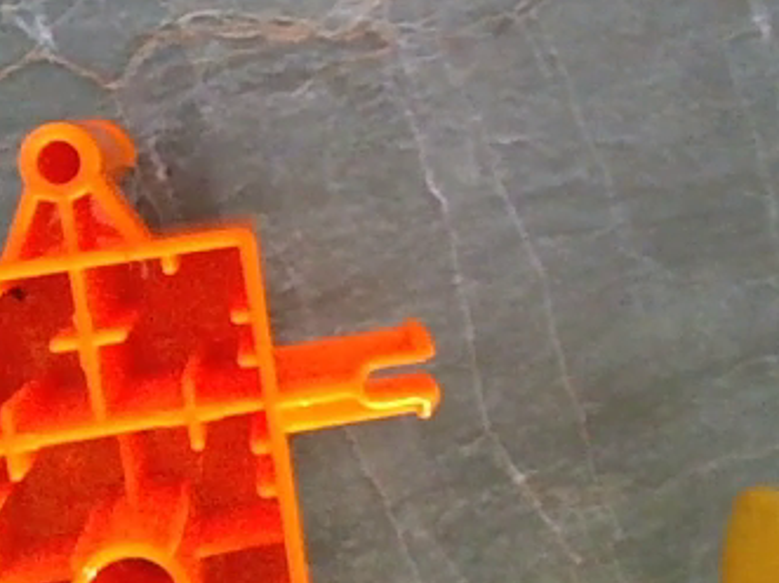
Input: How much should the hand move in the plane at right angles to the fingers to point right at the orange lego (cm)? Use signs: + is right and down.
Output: -2.2, -2.0
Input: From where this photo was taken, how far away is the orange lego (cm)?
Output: 8.1
